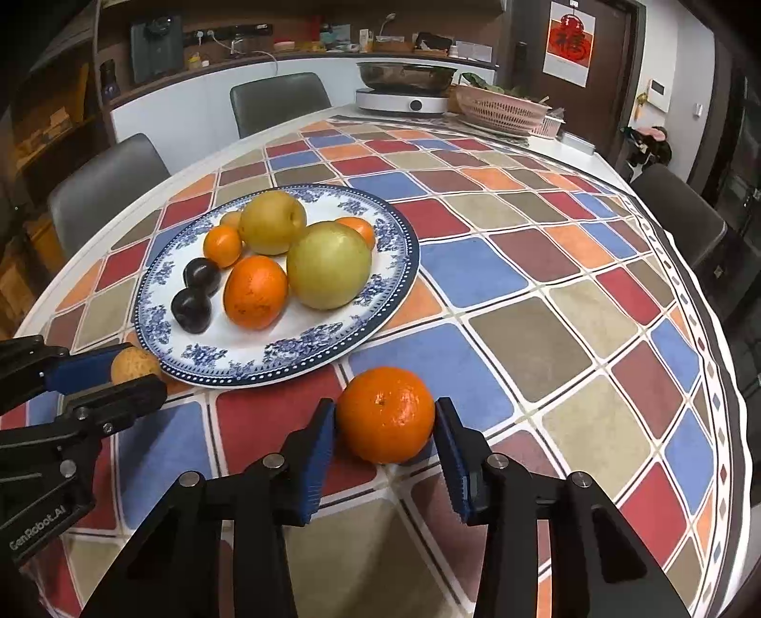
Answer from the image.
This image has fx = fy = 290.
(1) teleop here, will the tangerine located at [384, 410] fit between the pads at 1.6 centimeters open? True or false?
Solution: false
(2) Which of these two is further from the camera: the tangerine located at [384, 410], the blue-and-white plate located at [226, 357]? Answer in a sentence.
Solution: The more distant is the blue-and-white plate.
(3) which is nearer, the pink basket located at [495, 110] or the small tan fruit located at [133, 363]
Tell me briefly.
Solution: Looks like the small tan fruit.
